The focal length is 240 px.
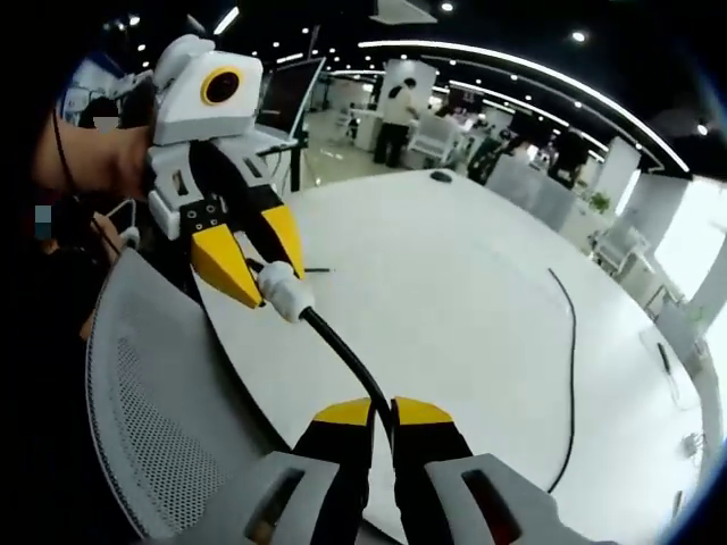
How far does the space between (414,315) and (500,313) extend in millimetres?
179

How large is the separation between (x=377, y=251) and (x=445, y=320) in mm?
194

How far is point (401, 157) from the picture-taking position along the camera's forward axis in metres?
3.222

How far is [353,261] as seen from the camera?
1.446ft

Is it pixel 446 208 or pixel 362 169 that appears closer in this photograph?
pixel 446 208

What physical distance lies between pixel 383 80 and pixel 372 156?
2580mm

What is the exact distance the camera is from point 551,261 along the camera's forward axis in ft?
2.060

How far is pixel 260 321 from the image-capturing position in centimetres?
31.3

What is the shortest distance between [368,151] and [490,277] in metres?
3.910

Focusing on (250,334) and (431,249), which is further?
(431,249)

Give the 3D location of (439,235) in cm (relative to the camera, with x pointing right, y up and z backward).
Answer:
(16.0, 11.8, -57.4)

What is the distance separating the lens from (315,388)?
0.261 m

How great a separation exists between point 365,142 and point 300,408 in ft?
13.943

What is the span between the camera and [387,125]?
9.791ft

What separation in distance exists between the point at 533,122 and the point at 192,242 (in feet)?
12.904

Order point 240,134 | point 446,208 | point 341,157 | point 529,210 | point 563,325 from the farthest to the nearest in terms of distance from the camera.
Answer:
point 341,157 → point 529,210 → point 446,208 → point 563,325 → point 240,134

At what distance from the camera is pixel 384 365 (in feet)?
0.990

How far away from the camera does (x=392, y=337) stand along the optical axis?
1.100 feet

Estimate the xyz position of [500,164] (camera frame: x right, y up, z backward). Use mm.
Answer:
(640, 606, -995)

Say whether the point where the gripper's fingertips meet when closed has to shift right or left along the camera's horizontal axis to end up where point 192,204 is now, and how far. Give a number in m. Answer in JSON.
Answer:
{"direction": "left", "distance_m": 0.104}

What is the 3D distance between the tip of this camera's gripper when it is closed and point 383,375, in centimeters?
17.5

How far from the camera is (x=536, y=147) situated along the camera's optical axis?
7.738 ft

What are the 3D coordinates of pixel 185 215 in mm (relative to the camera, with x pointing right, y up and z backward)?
(-100, 36, -95)

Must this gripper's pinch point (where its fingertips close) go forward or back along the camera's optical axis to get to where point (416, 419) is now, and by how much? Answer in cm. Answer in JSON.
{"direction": "back", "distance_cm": 4.5}

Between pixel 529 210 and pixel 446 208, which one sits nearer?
pixel 446 208

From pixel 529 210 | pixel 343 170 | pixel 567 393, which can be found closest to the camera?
pixel 567 393

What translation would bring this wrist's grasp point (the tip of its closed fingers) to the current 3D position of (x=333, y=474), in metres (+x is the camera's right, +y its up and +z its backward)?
(-0.015, 0.012, 0.078)
